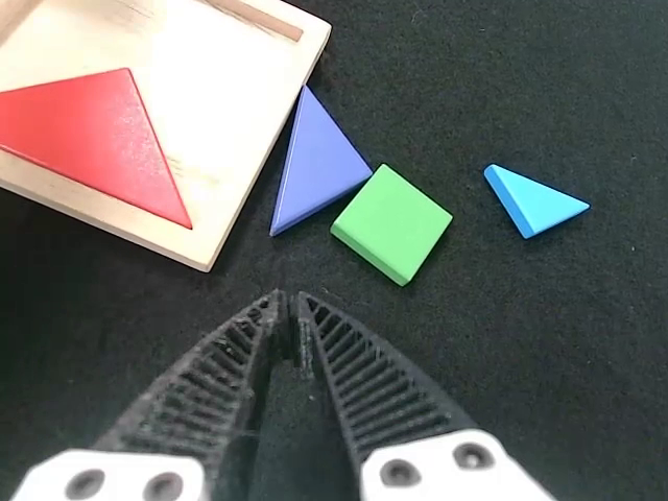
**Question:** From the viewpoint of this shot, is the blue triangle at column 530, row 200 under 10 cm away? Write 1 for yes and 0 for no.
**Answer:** 0

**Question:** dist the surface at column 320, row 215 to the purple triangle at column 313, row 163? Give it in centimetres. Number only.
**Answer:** 2.0

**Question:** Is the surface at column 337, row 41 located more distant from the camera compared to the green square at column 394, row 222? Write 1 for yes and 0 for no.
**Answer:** 1

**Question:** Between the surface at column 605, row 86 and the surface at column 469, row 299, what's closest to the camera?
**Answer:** surface at column 469, row 299

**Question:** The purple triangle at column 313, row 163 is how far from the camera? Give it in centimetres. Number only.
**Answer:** 18.2

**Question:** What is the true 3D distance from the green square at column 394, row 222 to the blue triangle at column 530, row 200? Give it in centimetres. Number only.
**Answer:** 6.4

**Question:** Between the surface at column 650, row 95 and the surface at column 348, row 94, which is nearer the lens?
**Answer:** surface at column 348, row 94

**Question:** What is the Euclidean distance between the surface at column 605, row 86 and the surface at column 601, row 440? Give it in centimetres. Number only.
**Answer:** 17.3

